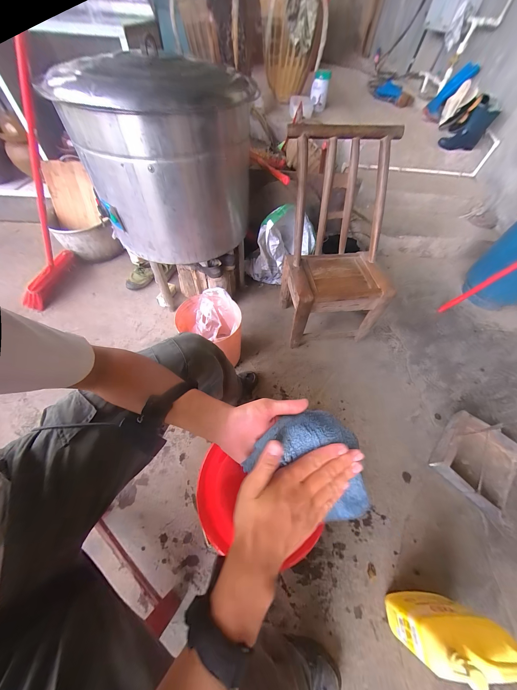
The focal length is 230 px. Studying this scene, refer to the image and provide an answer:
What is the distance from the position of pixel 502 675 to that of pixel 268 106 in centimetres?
238.0

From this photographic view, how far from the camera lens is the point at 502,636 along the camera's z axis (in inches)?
18.21

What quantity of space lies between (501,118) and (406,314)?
4.527ft

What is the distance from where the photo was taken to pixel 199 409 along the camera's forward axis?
345mm

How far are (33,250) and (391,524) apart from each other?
7.253 ft

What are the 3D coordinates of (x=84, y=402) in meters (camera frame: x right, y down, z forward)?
(-0.291, 0.096, 0.384)

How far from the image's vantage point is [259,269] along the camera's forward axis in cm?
119.3

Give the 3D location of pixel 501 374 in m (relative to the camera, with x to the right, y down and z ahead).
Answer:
(1.097, 0.132, 1.041)

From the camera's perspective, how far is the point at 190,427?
1.147ft

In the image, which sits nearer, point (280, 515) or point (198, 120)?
point (280, 515)

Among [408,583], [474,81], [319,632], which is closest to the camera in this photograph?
[319,632]

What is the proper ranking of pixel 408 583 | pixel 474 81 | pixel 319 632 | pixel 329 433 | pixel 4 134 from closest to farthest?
pixel 329 433, pixel 319 632, pixel 408 583, pixel 4 134, pixel 474 81

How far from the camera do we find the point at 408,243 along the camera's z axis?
1.431 m

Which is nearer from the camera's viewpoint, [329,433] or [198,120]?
[329,433]

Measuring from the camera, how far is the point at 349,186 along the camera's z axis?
0.847m

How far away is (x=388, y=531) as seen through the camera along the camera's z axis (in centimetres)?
71.9

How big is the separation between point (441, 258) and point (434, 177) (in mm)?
639

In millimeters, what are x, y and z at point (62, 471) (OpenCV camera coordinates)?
(-314, 203, 369)

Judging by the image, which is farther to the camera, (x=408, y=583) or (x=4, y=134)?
(x=4, y=134)

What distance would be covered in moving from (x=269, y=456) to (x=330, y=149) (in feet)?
3.269

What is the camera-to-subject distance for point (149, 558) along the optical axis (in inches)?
25.97

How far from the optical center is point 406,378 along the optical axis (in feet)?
3.328

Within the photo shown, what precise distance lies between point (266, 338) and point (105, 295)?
0.853m
